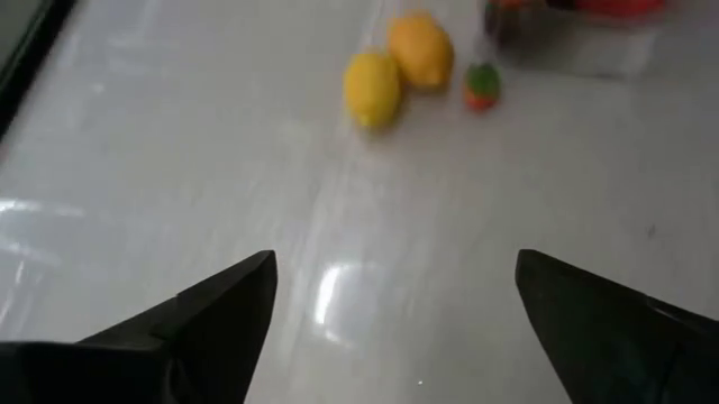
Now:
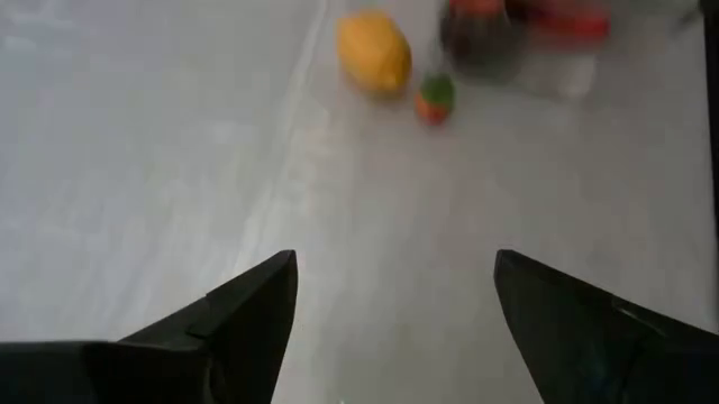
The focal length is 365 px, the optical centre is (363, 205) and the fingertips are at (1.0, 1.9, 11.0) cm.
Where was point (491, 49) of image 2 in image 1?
[538, 38]
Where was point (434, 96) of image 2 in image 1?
[480, 86]
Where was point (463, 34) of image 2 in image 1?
[508, 23]
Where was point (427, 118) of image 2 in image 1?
[474, 109]
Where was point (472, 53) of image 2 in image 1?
[516, 40]
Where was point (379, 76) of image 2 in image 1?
[423, 72]
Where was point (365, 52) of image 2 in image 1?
[411, 50]
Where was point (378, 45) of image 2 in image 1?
[422, 44]
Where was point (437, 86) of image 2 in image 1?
[481, 76]
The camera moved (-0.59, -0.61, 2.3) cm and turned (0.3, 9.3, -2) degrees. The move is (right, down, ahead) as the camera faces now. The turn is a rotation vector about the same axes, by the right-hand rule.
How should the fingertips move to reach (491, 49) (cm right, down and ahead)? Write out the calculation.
In image 1: (538, 38)
Lens distortion: small
With the camera's turn undone = (538, 38) rotated by (-0.3, -9.3, 2) degrees = (475, 55)
Shift in x = 475 - 491 = -16 px
Pixels from centre = 475 - 363 = 112 px
Depth = (focal length * move right - pixels from centre * move ahead) / shift = (365 * (-0.59) - 112 * 2.3) / (-16) = (-215.35 - 257.6) / (-16) = -472.95 / (-16) = 29.6 cm
Right of the camera = (x - centre x) * depth / focal length = (491 - 363) * 29.6 / 365 = 10.4 cm
Down from the camera = (y - centre y) * depth / focal length = (49 - 205) * 29.6 / 365 = -12.7 cm
From the fingertips = (right, down, depth) - fingertips = (10.4, -12.7, 29.6) - (1.0, 1.9, 11.0) = (9.4, -14.6, 18.6) cm
Would closing now pinch that exact spot? no
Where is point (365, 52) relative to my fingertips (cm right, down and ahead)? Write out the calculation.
In image 1: (411, 50)
Lens distortion: small
With the camera's turn undone = (411, 50) rotated by (-0.3, -9.3, 2) degrees = (357, 54)
Shift in x = 357 - 365 = -8 px, too small to triangulate
Estimated depth ~ 26.5 cm
Right of the camera = (x - centre x) * depth / focal length = (365 - 363) * 26.5 / 365 = 0.1 cm
Down from the camera = (y - centre y) * depth / focal length = (52 - 205) * 26.5 / 365 = -11.1 cm
From the fingertips = (right, down, depth) - fingertips = (0.1, -11.1, 26.5) - (1.0, 1.9, 11.0) = (-0.9, -13.0, 15.5) cm
Would closing now pinch that exact spot? no
